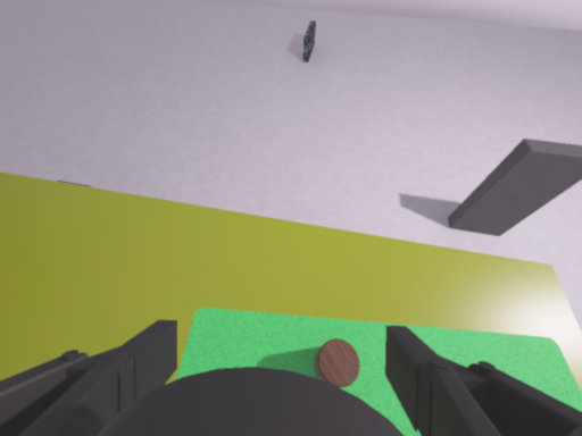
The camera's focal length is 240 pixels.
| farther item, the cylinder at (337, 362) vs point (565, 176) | Point (565, 176). |
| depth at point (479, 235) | 1.45 meters. |
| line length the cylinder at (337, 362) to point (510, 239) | 1.75 meters. |
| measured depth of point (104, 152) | 1.83 meters. |
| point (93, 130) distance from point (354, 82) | 2.37 meters. |
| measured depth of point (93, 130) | 1.98 meters. |
